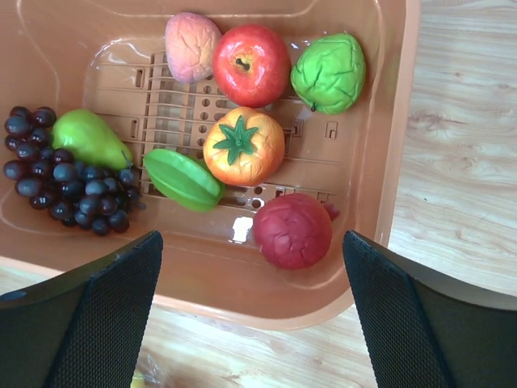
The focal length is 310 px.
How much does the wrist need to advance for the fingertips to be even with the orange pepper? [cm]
I'd say 14.3 centimeters.
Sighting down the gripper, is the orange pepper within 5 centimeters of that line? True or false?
False.
